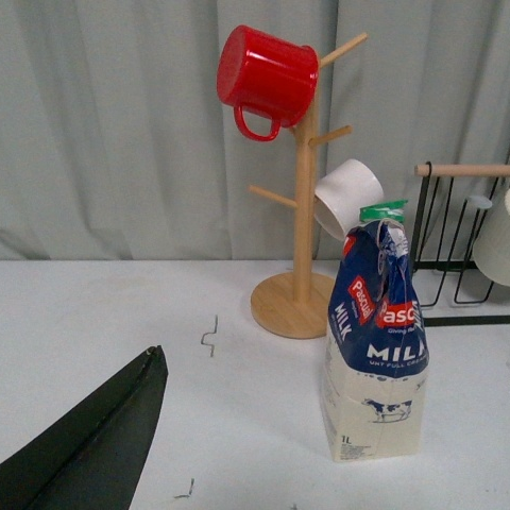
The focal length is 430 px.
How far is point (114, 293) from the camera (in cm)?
55.8
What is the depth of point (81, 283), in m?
0.578
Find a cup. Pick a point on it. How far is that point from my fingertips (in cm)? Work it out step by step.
Where the fingertips would meet: at (330, 351), depth ≈ 10.2 cm
Cup: at (268, 74), depth ≈ 35.2 cm
Forward = object depth − fingertip depth = 35.2 − 10.2 = 25.0 cm
Right of the fingertips ≈ -3.0 cm
Down from the fingertips ≈ -17.7 cm
Total distance = √(forward² + right² + down²) = √(25.0² + (-3.0)² + (-17.7)²) = 30.8 cm
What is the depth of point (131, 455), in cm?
8.3
